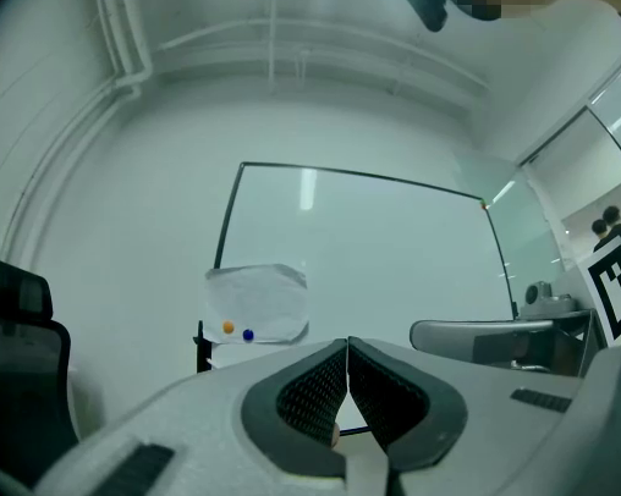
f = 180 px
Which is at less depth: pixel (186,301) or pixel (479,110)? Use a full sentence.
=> Between pixel (186,301) and pixel (479,110), the one more in the foreground is pixel (186,301).
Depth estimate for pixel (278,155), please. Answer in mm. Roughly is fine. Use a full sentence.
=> The range from the camera to pixel (278,155) is 1102 millimeters.
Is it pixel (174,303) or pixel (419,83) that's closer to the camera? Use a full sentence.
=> Weighing pixel (174,303) against pixel (419,83) for camera distance, the nearer is pixel (174,303).
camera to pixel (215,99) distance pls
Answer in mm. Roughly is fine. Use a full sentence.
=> The range from the camera to pixel (215,99) is 1365 millimeters.
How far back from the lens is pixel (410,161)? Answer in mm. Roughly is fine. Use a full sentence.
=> Pixel (410,161) appears at a camera distance of 1165 millimeters.
